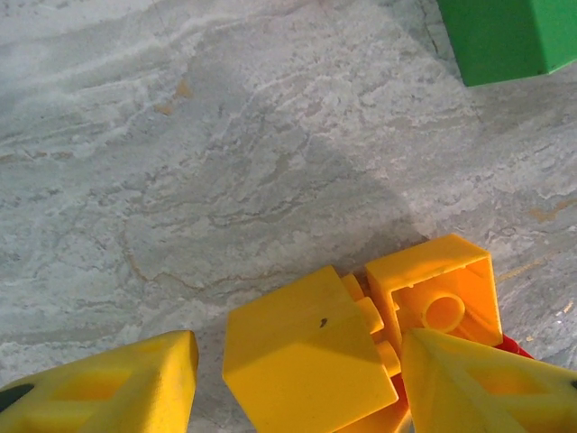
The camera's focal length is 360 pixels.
which is nearer, the spot at column 89, row 354 or the yellow lego at column 303, row 361
the yellow lego at column 303, row 361
which is nearer, the spot at column 131, row 352 or the spot at column 274, row 58
the spot at column 131, row 352
which is nearer, the spot at column 140, row 321 or the spot at column 490, row 414
the spot at column 490, row 414
